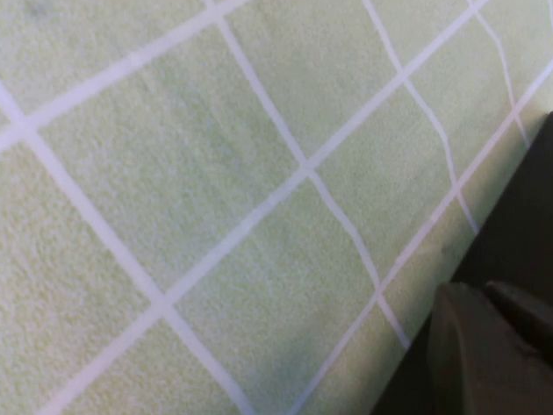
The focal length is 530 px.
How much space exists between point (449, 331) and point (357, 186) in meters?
0.050

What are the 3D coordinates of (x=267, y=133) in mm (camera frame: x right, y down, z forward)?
(-2, -17, 119)

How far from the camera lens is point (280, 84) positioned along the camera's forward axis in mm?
123

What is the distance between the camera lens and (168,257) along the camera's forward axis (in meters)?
0.102

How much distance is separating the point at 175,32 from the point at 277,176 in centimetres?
3.7

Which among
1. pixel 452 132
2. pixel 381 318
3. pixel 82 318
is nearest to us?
pixel 82 318

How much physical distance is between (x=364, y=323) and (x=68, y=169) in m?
0.080

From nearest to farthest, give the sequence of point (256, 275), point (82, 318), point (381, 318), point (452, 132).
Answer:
1. point (82, 318)
2. point (256, 275)
3. point (381, 318)
4. point (452, 132)

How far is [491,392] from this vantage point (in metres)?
0.073

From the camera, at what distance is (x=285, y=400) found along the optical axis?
0.116m

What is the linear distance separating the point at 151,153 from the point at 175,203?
11 millimetres

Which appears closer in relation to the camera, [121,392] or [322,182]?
[121,392]

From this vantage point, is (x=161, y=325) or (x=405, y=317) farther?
(x=405, y=317)

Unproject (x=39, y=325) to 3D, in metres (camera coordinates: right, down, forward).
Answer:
(-0.039, 0.019, 0.088)

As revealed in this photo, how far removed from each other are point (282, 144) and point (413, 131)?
0.158 ft

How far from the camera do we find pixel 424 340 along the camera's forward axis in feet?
0.474

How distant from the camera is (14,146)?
88mm

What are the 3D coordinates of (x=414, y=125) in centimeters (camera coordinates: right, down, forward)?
(3.9, -2.3, 15.1)

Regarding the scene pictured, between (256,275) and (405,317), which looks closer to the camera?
(256,275)

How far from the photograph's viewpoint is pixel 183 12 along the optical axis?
0.355 ft

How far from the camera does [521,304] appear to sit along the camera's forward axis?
10.1 centimetres

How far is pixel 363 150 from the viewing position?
13.8 cm
